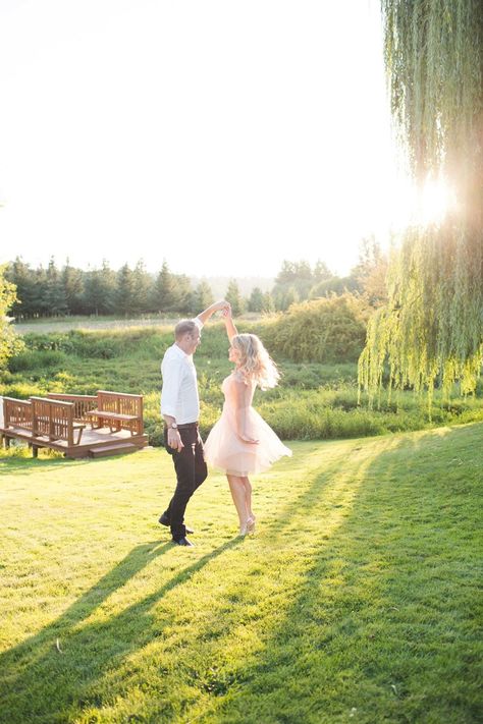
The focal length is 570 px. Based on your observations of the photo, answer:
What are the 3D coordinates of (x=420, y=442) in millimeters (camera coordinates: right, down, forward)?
(3310, 1490, 10570)

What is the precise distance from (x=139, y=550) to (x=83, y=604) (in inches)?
41.5

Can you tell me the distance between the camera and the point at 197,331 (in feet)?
16.1

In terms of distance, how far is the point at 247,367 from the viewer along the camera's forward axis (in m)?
4.89

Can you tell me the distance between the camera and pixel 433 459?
8422 mm

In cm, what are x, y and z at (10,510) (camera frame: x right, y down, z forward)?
(-260, 168, 643)

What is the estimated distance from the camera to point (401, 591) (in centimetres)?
367

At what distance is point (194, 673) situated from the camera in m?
2.94

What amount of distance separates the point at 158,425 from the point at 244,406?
11809mm

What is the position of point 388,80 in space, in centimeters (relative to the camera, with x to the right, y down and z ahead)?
(137, -262, 532)

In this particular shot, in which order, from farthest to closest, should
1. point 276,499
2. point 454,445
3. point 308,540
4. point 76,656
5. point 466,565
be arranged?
point 454,445, point 276,499, point 308,540, point 466,565, point 76,656

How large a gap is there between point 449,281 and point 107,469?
293 inches

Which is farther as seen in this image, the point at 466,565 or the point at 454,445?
the point at 454,445

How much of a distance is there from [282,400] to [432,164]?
15.4 m

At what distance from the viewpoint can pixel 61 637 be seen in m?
3.37

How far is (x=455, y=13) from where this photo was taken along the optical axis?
4.64 m

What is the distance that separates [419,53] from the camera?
4918mm

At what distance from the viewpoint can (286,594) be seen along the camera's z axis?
3715 mm

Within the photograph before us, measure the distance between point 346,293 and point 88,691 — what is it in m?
26.8

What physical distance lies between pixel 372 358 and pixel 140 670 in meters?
4.54

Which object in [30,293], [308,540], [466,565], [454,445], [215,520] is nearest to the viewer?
[466,565]

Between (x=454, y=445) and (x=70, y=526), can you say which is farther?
(x=454, y=445)

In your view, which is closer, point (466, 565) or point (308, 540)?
point (466, 565)
